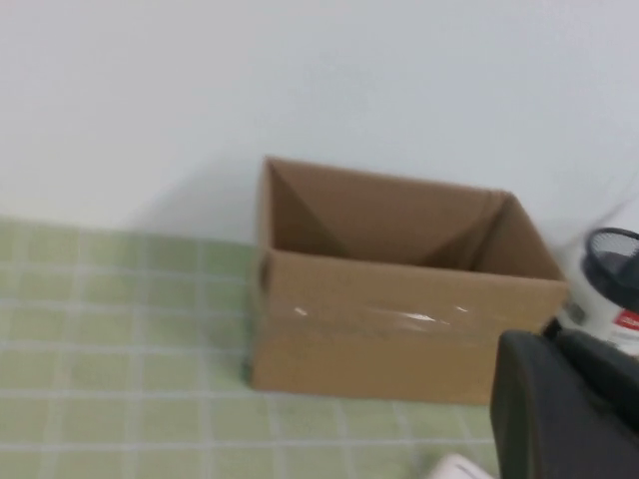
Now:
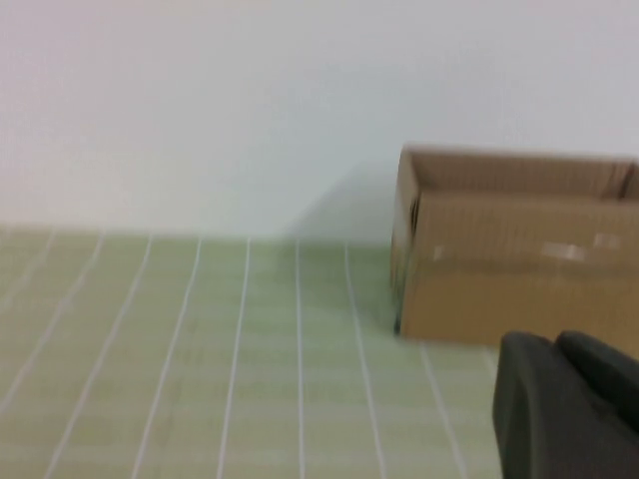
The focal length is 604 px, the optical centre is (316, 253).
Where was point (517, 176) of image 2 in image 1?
[387, 201]
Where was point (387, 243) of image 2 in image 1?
[248, 244]
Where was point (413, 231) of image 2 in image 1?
[264, 288]
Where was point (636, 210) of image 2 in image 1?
[501, 280]
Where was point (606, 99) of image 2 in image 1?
[488, 113]
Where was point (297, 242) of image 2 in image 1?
[143, 238]
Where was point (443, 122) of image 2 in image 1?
[313, 123]
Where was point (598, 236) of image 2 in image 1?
[460, 301]
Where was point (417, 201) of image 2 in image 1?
[269, 258]
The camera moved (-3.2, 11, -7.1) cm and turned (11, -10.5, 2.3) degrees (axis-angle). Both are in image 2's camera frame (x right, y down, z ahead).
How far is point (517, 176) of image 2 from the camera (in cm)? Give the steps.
Match in image 1: (387, 201)
Lens distortion: small
Without the rotation = (387, 201) rotated by (-11, 10.5, -2.3) degrees = (504, 313)
Shift in y = 313 - 176 = 137 px
Pixels from centre = 313 - 253 = 60 px
Depth = (focal length · move down - pixels from centre · move ahead) / shift = (604 · 11 - 60 · (-7.1)) / 137 = (6644 - (-426)) / 137 = 7070 / 137 = 51.6 cm
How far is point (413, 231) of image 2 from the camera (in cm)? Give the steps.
Match in image 1: (264, 288)
Lens distortion: small
Without the rotation = (264, 288) rotated by (-11, 10.5, -2.3) degrees = (379, 407)
Shift in y = 407 - 231 = 176 px
Pixels from centre = 407 - 253 = 154 px
Depth = (focal length · move down - pixels from centre · move ahead) / shift = (604 · 11 - 154 · (-7.1)) / 176 = (6644 - (-1093.4)) / 176 = 7737.4 / 176 = 44.0 cm
